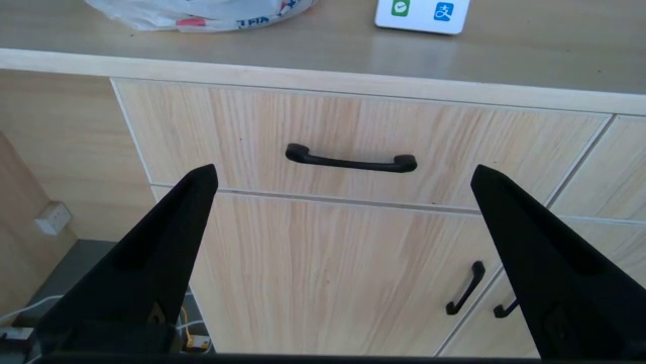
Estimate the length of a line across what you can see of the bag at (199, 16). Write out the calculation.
Actual size ~ 17.6 cm
Endpoints: (108, 16), (293, 16)
Size in the image = 293 - 108 = 185 px
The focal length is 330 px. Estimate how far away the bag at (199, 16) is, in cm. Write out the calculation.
Depth = focal length * actual size / size in the image = 330 * 17.6 / 185 = 31.4 cm
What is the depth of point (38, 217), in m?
1.071
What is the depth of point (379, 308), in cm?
51.1
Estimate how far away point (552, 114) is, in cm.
27.4
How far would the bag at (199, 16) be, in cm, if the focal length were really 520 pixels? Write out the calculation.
Depth = focal length * actual size / size in the image = 520 * 17.6 / 185 = 49.5 cm
